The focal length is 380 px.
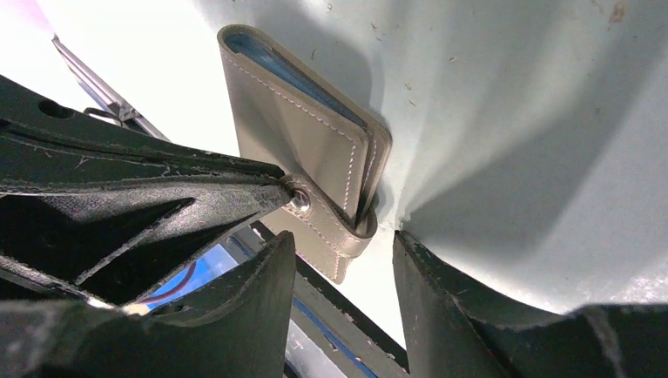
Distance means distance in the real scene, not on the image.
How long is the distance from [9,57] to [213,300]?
26.78 inches

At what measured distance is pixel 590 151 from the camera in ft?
0.247

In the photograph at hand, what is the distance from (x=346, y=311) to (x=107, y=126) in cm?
17.8

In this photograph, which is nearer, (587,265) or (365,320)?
(587,265)

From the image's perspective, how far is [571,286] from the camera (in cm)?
9.8

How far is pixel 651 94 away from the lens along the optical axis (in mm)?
62

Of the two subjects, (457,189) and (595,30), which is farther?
(457,189)

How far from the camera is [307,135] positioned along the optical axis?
0.416 ft

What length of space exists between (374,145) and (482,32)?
0.047m

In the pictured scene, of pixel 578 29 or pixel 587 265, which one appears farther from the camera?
pixel 587 265

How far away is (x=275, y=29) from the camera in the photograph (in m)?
0.134

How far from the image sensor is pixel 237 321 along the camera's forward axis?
2.72 inches

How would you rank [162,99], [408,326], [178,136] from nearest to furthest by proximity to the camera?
[408,326]
[162,99]
[178,136]

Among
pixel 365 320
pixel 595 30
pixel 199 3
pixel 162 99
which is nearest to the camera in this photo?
pixel 595 30

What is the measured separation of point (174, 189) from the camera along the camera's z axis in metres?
0.128

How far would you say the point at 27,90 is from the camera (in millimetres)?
123

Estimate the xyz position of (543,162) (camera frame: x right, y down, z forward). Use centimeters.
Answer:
(4.8, -0.6, 8.4)

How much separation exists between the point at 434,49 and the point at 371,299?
0.150 m

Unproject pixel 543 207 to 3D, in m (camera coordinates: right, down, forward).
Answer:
(0.052, 0.005, 0.091)

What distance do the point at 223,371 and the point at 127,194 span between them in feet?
0.276

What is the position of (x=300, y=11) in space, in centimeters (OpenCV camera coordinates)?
(-1.0, -5.6, 11.9)

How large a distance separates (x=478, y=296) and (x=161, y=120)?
328mm

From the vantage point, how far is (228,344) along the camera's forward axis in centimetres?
6.3
